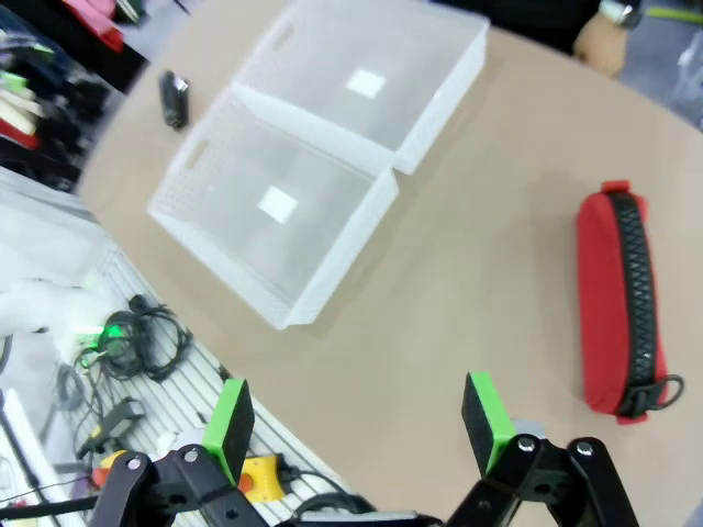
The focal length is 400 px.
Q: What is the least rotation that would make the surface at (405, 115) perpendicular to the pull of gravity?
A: 1 deg
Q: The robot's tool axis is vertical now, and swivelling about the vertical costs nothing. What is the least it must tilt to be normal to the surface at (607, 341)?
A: 73 deg
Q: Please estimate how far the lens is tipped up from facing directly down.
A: 24 deg
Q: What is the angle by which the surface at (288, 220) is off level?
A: 0 deg
